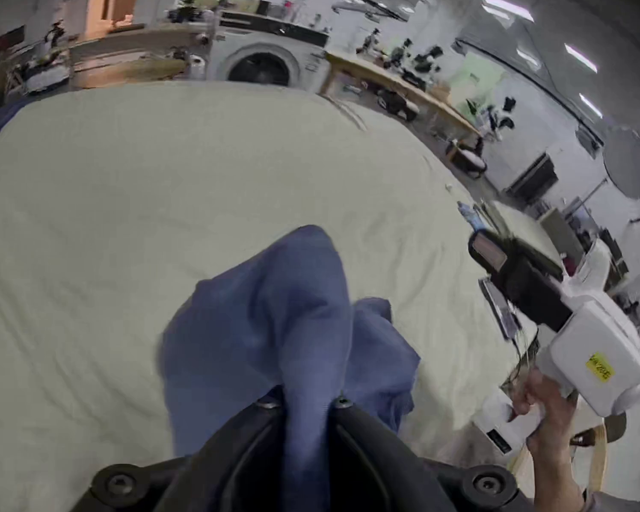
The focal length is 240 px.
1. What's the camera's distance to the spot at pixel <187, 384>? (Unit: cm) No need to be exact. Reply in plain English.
The camera is separated from the spot at pixel <187, 384> by 18 cm.
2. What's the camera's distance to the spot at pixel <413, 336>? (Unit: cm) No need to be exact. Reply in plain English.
The camera is separated from the spot at pixel <413, 336> by 33 cm.
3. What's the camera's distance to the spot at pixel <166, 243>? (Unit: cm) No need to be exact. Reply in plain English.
The camera is separated from the spot at pixel <166, 243> by 27 cm.
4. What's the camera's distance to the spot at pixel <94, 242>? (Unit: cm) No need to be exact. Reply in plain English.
The camera is separated from the spot at pixel <94, 242> by 22 cm.
